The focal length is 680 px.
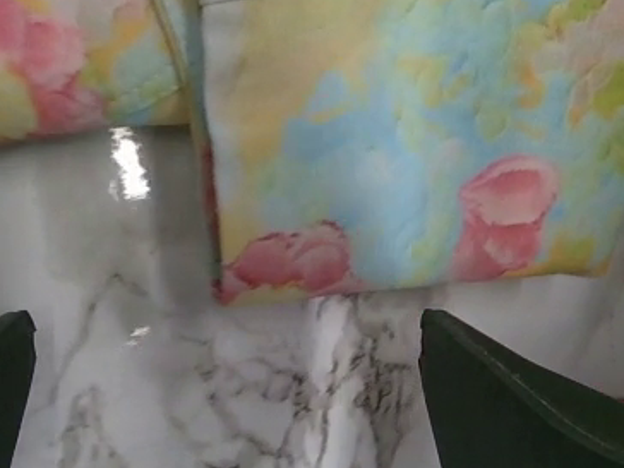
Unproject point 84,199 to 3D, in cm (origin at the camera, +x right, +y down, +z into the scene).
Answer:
(-5.6, -0.8, 16.1)

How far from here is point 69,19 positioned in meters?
0.122

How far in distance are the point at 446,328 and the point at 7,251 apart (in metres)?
0.103

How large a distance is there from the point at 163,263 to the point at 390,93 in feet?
0.242

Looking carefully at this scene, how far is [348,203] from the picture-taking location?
14.6cm

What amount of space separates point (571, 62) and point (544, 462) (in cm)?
9.9

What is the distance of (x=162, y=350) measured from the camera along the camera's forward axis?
0.585 feet

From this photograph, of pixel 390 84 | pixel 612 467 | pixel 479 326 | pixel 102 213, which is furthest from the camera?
pixel 479 326

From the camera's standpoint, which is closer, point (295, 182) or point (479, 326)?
point (295, 182)

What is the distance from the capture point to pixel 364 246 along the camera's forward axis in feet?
0.497

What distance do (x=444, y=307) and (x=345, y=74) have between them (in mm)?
102

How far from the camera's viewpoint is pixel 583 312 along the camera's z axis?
23.8cm

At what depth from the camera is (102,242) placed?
165 mm

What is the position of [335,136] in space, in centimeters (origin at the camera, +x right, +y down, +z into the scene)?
(0.4, -2.0, 13.8)

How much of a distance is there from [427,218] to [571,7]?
0.054m

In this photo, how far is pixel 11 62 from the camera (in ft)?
0.398

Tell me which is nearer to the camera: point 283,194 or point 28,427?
point 283,194

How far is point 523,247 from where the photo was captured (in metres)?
0.170

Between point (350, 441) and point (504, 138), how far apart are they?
0.107m

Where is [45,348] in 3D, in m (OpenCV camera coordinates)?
(-0.068, 0.029, 0.165)

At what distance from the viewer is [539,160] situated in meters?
0.162

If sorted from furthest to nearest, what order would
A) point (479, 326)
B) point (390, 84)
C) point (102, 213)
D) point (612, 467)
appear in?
point (479, 326) > point (102, 213) > point (390, 84) > point (612, 467)

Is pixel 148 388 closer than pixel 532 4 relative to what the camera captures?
No
